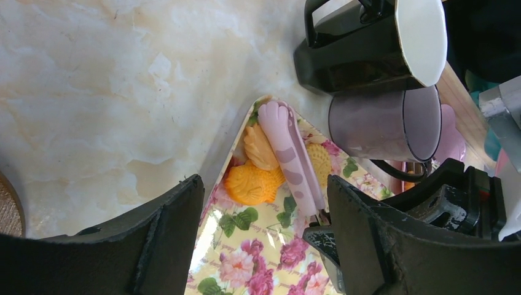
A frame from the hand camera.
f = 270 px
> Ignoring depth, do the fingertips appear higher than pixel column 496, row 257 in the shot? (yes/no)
Yes
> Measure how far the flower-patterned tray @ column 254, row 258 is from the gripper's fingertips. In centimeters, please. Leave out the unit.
11
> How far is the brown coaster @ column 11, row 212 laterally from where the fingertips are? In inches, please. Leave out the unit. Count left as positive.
5
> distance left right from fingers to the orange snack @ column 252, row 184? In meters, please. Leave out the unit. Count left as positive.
0.01
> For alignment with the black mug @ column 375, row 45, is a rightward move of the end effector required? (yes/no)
Yes
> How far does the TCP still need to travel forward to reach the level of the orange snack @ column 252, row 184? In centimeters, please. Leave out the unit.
3
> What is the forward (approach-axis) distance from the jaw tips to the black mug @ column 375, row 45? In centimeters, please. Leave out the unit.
9
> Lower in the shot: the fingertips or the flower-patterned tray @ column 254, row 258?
The flower-patterned tray @ column 254, row 258
